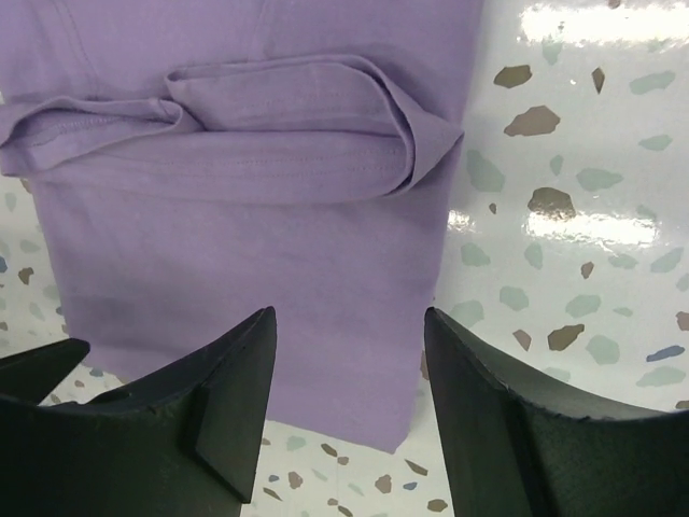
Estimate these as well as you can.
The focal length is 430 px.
The lateral offset of the purple cloth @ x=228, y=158 from the gripper fingertips is 5.8 cm to the left.
